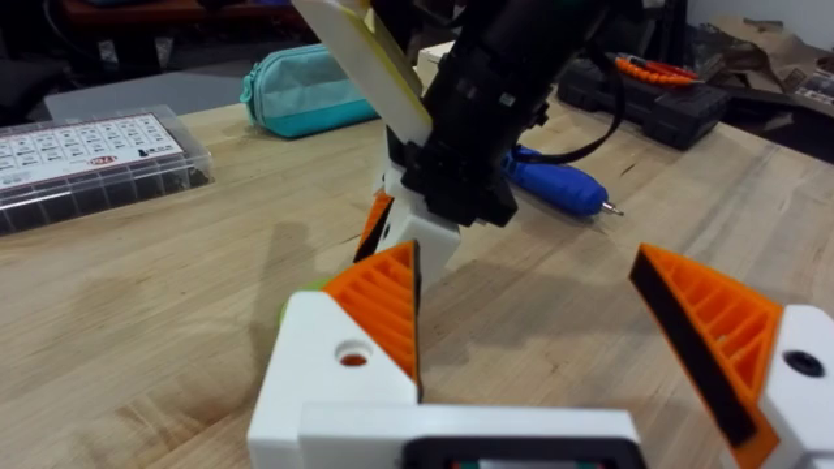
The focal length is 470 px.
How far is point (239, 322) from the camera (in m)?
0.350
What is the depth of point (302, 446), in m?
0.089
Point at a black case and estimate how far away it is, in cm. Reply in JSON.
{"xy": [652, 97], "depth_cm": 72.5}
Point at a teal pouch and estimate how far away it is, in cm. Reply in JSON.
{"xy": [306, 89], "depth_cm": 57.3}
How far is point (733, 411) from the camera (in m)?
0.113
